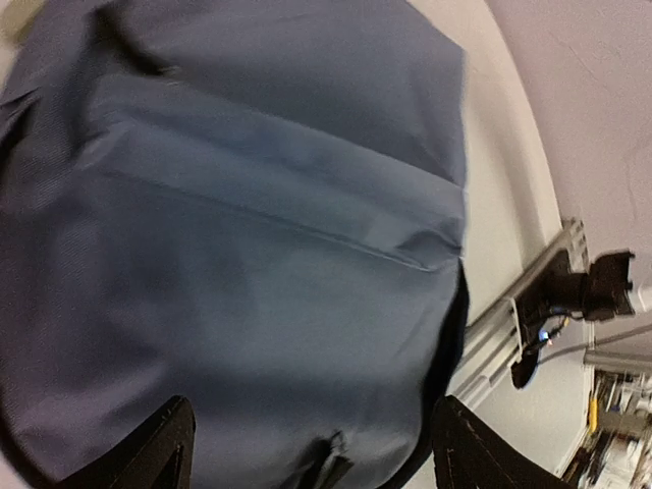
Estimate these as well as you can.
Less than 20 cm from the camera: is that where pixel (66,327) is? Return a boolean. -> true
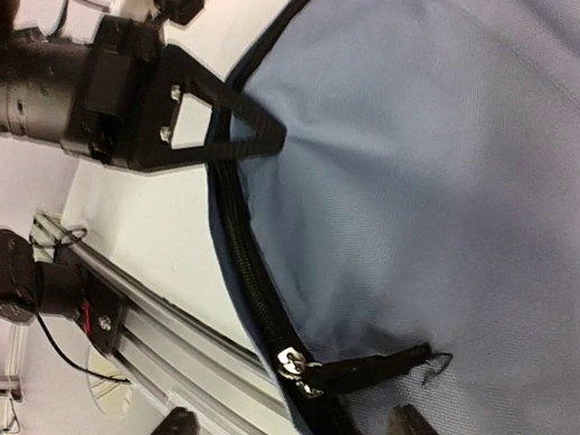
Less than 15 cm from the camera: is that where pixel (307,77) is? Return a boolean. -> false
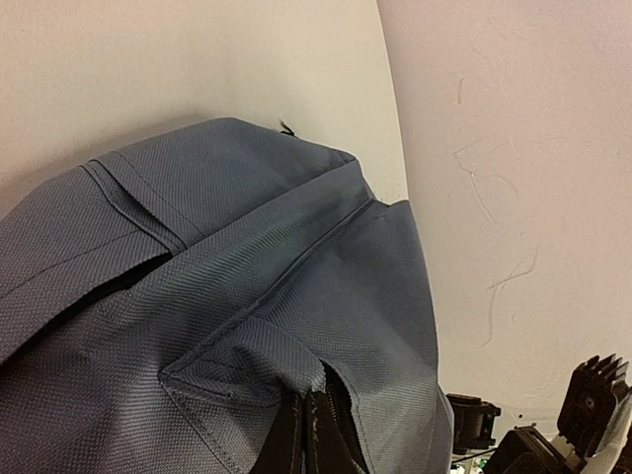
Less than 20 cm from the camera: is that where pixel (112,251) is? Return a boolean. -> true
